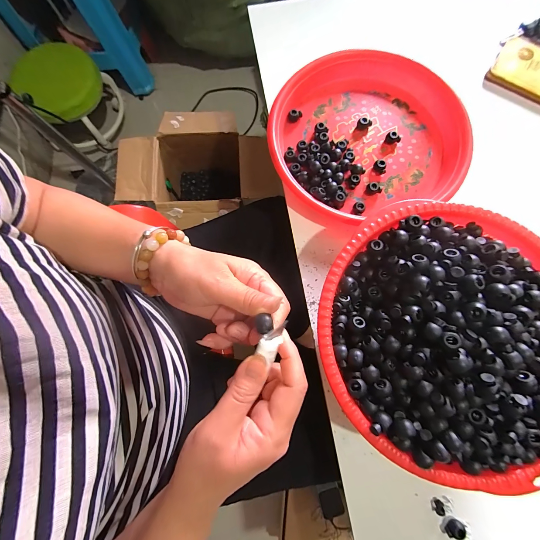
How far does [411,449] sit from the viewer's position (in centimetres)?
20.6

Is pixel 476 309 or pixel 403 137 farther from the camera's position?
pixel 403 137

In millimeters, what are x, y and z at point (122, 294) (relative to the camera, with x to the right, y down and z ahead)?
(-170, 28, 301)

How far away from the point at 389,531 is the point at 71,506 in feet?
0.989

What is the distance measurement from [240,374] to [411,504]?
0.263 m

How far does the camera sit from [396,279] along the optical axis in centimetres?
23.7

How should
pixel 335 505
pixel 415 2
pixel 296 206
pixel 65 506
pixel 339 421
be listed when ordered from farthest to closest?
pixel 335 505, pixel 415 2, pixel 296 206, pixel 339 421, pixel 65 506

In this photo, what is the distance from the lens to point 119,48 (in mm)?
867

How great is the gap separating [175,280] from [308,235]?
0.187 metres

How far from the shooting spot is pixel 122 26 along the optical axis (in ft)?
2.765

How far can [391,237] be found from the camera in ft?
0.820

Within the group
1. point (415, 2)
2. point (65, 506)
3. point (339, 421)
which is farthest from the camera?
point (415, 2)

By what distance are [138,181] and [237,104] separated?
562mm

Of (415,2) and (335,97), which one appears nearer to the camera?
(335,97)

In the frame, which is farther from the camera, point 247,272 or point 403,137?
point 403,137

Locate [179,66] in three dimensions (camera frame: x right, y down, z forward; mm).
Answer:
(-351, -784, 1009)

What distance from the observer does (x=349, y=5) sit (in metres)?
0.429

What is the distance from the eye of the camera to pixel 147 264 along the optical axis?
226 mm

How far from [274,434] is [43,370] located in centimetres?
15.1

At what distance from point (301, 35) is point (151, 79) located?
75.2cm

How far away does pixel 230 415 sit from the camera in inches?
6.56

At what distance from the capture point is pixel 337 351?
0.774ft

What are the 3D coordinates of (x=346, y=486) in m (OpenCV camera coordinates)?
(0.084, 0.237, 0.286)
